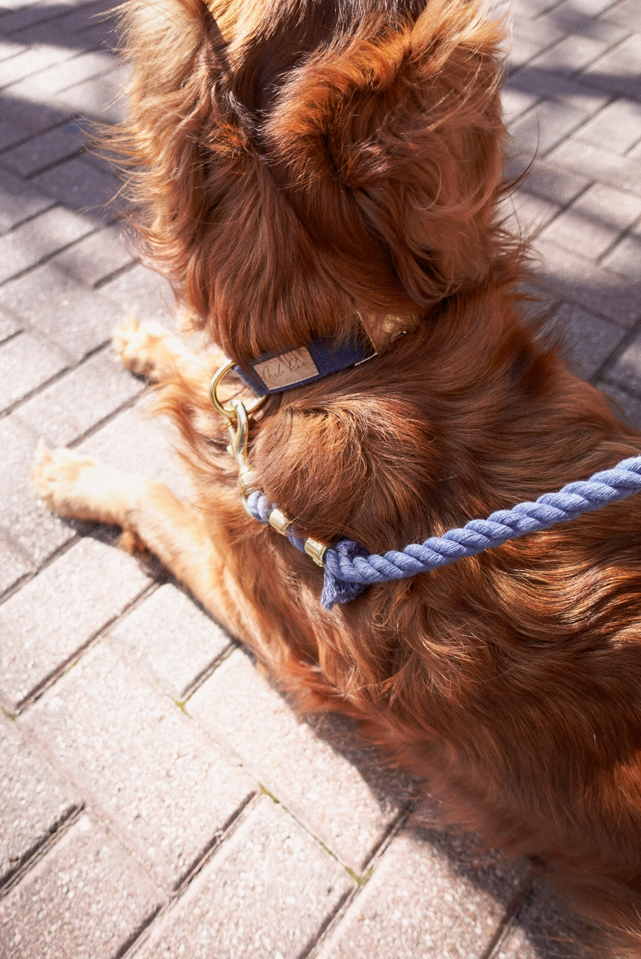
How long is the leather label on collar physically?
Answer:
A ruler laid along the leather label on collar would read about 4 centimeters.
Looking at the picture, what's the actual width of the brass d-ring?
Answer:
The width of the brass d-ring is 4 centimeters.
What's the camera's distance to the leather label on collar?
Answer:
The camera is separated from the leather label on collar by 53 centimeters.
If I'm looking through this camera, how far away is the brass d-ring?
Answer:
The estimated depth of the brass d-ring from the camera is 58 centimeters.
